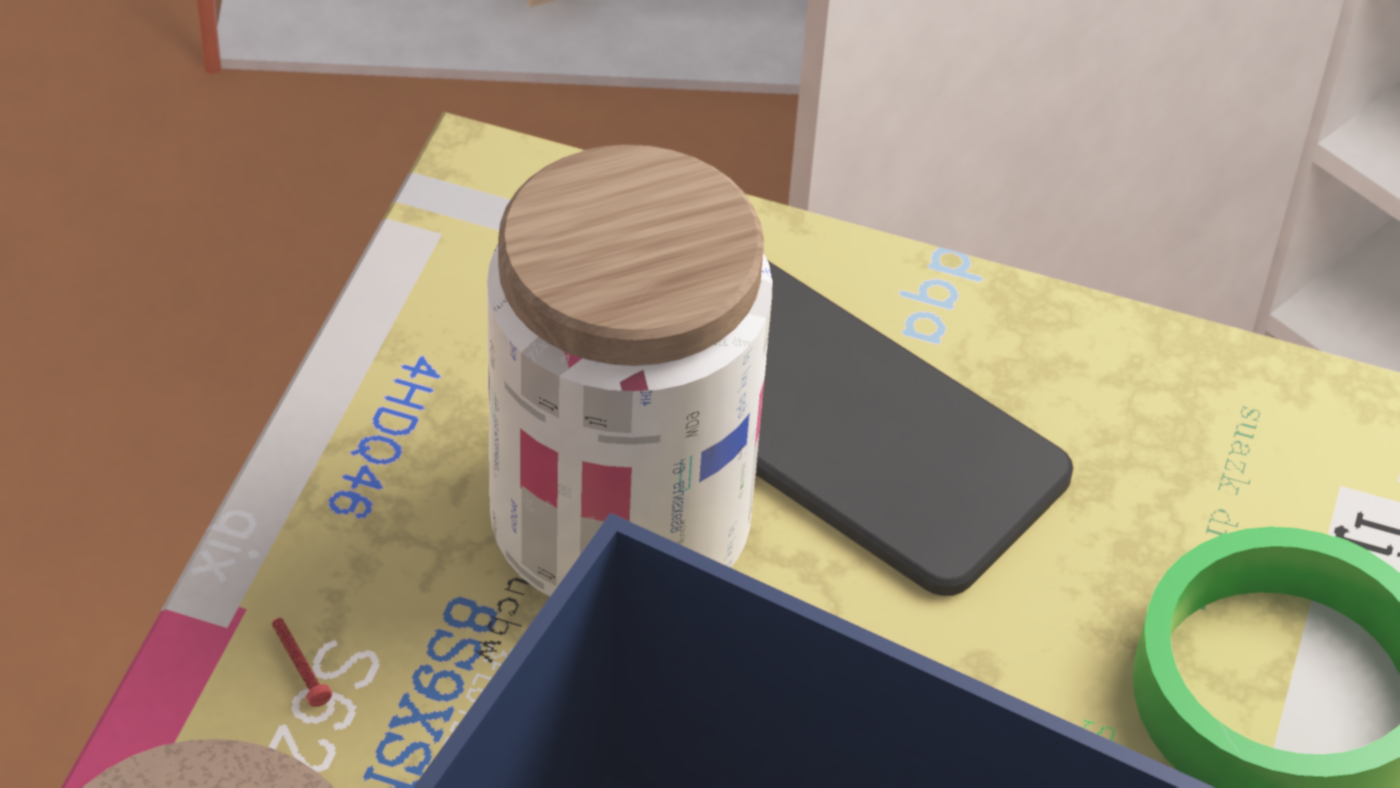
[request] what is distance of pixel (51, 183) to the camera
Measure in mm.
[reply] 2273 millimetres
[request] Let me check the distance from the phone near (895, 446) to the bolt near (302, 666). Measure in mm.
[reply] 202 millimetres
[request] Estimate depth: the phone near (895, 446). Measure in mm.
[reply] 970 millimetres
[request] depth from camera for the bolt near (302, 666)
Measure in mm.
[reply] 908 millimetres
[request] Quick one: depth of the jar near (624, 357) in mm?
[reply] 839 millimetres
